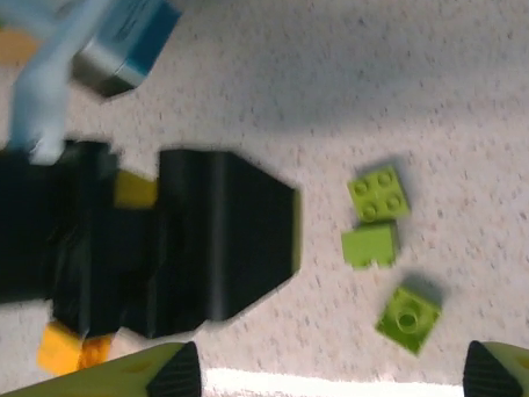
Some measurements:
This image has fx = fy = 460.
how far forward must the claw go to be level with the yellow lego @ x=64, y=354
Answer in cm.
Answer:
18.2
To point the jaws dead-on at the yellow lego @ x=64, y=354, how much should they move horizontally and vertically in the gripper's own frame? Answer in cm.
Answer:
19.9 left; 18.5 down
